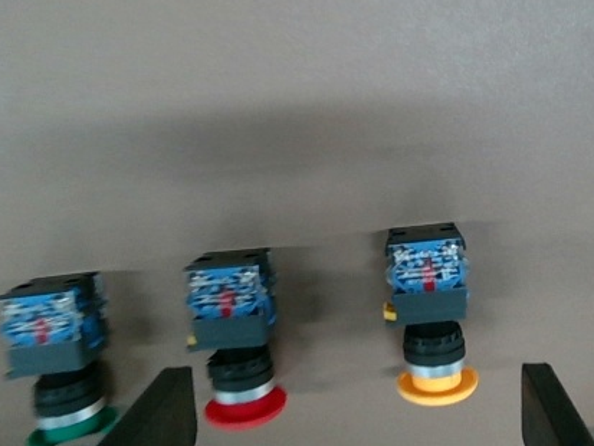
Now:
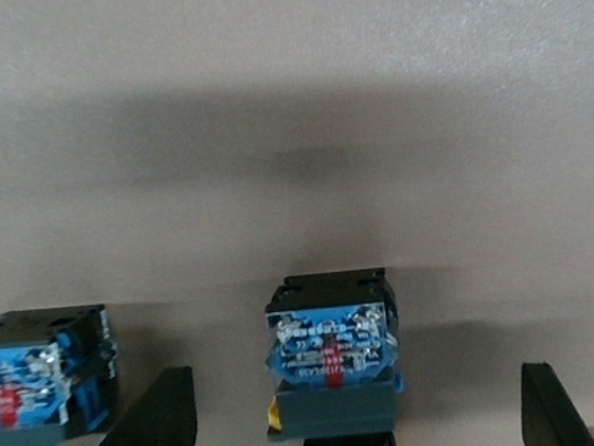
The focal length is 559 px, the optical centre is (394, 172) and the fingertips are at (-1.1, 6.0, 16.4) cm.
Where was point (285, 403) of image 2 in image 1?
[398, 302]
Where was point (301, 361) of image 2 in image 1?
[409, 275]
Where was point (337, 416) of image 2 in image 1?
[430, 309]
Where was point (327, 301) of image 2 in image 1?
[424, 238]
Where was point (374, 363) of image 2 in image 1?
[454, 275]
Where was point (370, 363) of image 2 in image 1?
[452, 275]
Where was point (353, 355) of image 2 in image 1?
[442, 270]
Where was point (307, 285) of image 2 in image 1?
[407, 231]
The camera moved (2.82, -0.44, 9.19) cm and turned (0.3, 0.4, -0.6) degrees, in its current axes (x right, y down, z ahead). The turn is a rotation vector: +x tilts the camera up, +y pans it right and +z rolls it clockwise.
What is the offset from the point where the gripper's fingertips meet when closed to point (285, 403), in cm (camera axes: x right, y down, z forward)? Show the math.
In image 1: (398, 302)
Lens distortion: small
With the camera's turn undone = (398, 302) rotated by (-0.3, -0.4, 0.6) degrees = (393, 305)
Shift in x = 393 − 285 = 108 px
Pixels from centre = 393 − 394 = -1 px
Depth = (focal length × move right − pixels from centre × move ahead) / shift = (559 × 2.82 − (-1) × 9.19) / 108 = (1576.38 − (-9.19)) / 108 = 1585.57 / 108 = 14.7 cm
Right of the camera = (x − centre x) × depth / focal length = (285 − 394) × 14.7 / 559 = -2.9 cm
Down from the camera = (y − centre y) × depth / focal length = (403 − 172) × 14.7 / 559 = 6.1 cm
Offset = (right, down, depth) − fingertips = (-2.9, 6.1, 14.7) − (-1.1, 6.0, 16.4) = (-1.8, 0.1, -1.7) cm
Is that point where the fingertips would close? yes
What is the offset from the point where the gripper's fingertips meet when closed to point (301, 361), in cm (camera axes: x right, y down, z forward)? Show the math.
In image 1: (409, 275)
Lens distortion: small
With the camera's turn undone = (409, 275) rotated by (-0.3, -0.4, 0.6) degrees = (404, 278)
Shift in x = 404 − 301 = 103 px
Pixels from centre = 404 − 394 = 10 px
Depth = (focal length × move right − pixels from centre × move ahead) / shift = (559 × 2.82 − 10 × 9.19) / 103 = (1576.38 − 91.9) / 103 = 1484.48 / 103 = 14.4 cm
Right of the camera = (x − centre x) × depth / focal length = (301 − 394) × 14.4 / 559 = -2.4 cm
Down from the camera = (y − centre y) × depth / focal length = (361 − 172) × 14.4 / 559 = 4.9 cm
Offset = (right, down, depth) − fingertips = (-2.4, 4.9, 14.4) − (-1.1, 6.0, 16.4) = (-1.3, -1.1, -2.0) cm
Is that point where the fingertips would close? maybe
